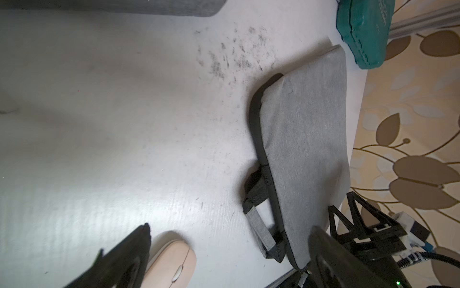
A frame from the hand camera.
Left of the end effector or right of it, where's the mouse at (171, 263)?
left
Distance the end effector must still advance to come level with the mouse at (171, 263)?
3.6 cm
